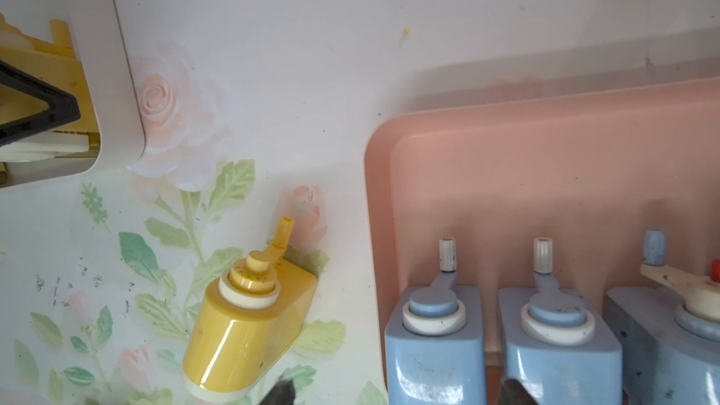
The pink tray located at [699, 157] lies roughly 23 cm from the fingertips.
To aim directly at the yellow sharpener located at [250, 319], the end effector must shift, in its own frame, down.
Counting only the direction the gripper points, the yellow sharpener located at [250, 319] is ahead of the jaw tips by 8 cm.
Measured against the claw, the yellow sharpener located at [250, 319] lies left.
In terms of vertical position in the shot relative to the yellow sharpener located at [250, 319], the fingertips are further down.
